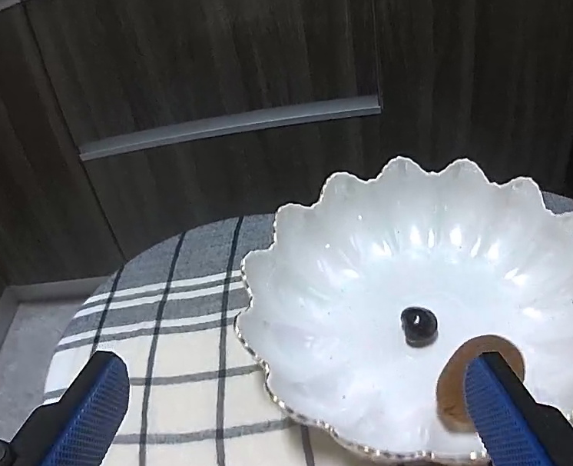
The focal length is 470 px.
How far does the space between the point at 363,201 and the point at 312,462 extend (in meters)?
0.232

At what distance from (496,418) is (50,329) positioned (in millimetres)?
1216

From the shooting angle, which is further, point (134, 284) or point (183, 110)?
point (183, 110)

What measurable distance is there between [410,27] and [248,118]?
33.0 cm

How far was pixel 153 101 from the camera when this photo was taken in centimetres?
80.8

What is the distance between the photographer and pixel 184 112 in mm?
826

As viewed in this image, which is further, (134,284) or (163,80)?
(163,80)

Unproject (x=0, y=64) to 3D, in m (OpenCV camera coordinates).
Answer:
(-0.537, -0.313, 0.727)

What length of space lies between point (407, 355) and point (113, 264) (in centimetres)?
87.4

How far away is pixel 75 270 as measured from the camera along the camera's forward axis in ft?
3.511

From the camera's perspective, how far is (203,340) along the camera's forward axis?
0.396m

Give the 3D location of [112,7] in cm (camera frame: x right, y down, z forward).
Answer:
(-29.3, -37.6, 69.0)

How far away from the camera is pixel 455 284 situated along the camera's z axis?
0.390 metres

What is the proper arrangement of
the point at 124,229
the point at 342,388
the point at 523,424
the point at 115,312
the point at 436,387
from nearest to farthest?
the point at 523,424 → the point at 436,387 → the point at 342,388 → the point at 115,312 → the point at 124,229

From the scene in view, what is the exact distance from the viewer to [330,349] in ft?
1.183

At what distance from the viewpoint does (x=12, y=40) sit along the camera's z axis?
2.301ft

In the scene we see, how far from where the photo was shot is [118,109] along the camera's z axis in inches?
32.10

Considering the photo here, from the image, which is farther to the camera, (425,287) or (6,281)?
(6,281)

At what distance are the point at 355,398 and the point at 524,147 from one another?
77.1cm

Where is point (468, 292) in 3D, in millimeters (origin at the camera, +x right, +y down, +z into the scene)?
(155, 51, 380)

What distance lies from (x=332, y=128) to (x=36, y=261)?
2.535 feet

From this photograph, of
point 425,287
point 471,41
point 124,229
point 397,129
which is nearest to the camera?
point 425,287

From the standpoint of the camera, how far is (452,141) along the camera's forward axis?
0.870 m
